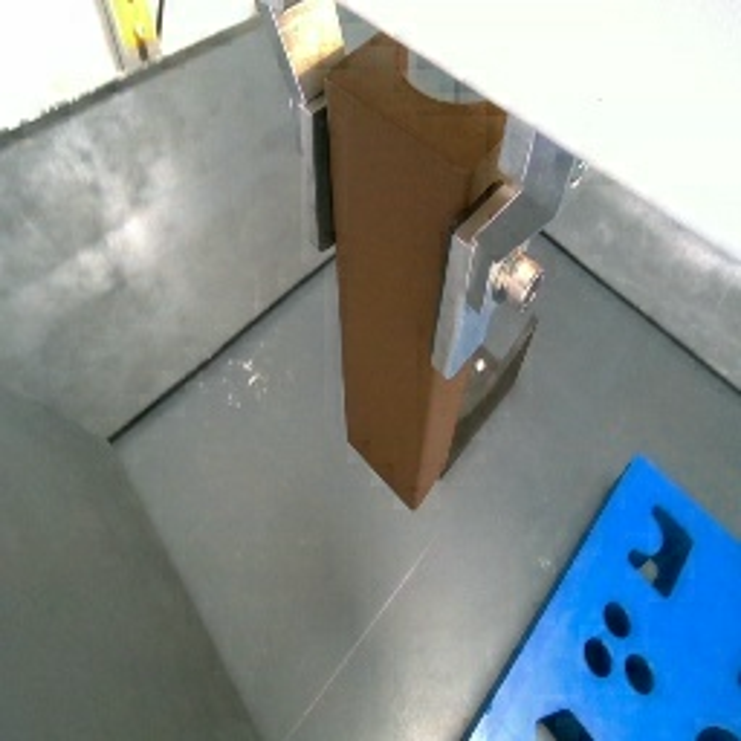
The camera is 369 mm above the table.
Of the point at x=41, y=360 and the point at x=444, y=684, the point at x=444, y=684 is lower.
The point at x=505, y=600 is 0 mm above the table.
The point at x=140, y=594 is 35 mm above the table.
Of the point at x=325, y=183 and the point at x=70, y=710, the point at x=325, y=183 is higher.
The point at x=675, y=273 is 36 mm above the table.
